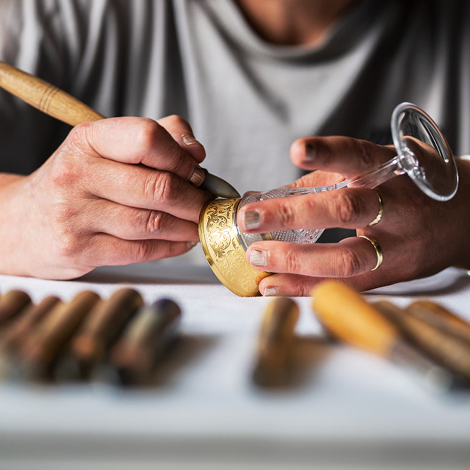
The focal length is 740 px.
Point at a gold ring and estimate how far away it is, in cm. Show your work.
Position in the image: (376, 249)
Edges: (369, 236), (380, 264)
Span in the image = sqrt((380 - 369)^2 + (264 - 236)^2) = 30 px
Physical span ≈ 1.9 cm
Depth = focal length * physical span / span in the image = 740 * 1.9 / 30 = 46.9 cm
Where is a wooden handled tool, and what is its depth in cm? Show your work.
Position in the image: (373, 332)
Edges: (314, 291), (450, 387)
Span in the image = sqrt((450 - 314)^2 + (387 - 291)^2) = 166 px
Physical span ≈ 7.4 cm
Depth = focal length * physical span / span in the image = 740 * 7.4 / 166 = 33.0 cm
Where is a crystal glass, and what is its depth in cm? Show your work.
Position in the image: (409, 160)
Edges: (238, 236), (446, 142)
Span in the image = sqrt((446 - 238)^2 + (236 - 142)^2) = 228 px
Physical span ≈ 13.6 cm
Depth = focal length * physical span / span in the image = 740 * 13.6 / 228 = 44.1 cm
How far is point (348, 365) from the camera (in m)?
0.325
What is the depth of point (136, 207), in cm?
48.5
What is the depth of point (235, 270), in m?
0.463
